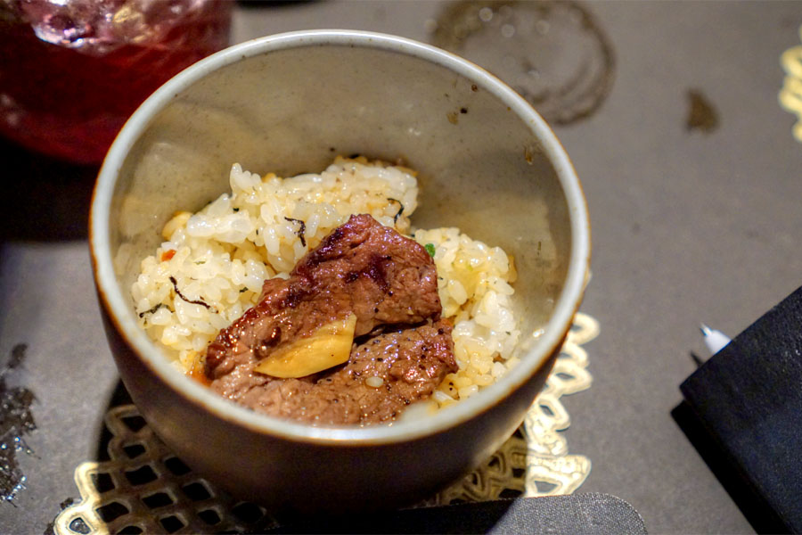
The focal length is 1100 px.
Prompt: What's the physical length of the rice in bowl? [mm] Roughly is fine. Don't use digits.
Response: ninety-two millimetres

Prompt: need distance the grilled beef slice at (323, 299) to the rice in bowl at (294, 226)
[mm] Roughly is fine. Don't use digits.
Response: twenty-five millimetres

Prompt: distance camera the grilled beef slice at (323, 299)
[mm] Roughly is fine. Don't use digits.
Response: two hundred fifty-nine millimetres

